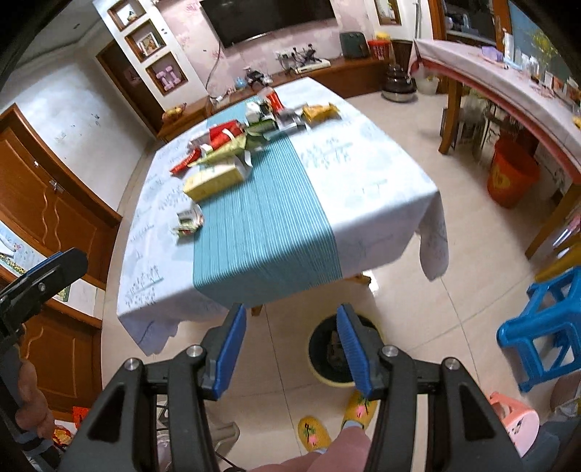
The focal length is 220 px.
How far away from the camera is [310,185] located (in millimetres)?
349

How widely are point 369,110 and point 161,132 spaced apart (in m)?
1.756

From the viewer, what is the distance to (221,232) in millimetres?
360

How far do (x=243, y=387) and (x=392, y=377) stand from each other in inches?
38.45

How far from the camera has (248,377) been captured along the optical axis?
842 mm

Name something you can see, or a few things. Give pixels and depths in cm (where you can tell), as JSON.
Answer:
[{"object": "gold packet", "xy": [321, 112], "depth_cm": 42.2}, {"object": "crumpled wrapper", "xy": [189, 219], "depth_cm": 39.4}, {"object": "yellow box", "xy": [214, 180], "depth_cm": 38.7}, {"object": "orange bucket", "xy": [512, 178]}, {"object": "round bin", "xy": [327, 354], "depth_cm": 72.8}, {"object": "blue plastic stool", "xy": [545, 327]}]

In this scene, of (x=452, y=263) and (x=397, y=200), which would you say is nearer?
(x=397, y=200)

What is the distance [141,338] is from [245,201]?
1.316ft

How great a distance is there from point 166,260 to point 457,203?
126.6 centimetres

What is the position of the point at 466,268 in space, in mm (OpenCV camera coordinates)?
(786, 86, 763)

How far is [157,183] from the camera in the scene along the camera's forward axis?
54.4 centimetres

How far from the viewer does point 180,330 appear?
1043 mm

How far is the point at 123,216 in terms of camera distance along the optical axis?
193.7 centimetres

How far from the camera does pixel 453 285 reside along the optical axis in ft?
2.489

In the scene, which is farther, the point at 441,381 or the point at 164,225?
the point at 164,225

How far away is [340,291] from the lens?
909 mm

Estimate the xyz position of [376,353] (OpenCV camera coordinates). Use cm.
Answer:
(3.4, 4.1, 7.6)

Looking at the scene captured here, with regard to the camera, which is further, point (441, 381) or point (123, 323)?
point (123, 323)
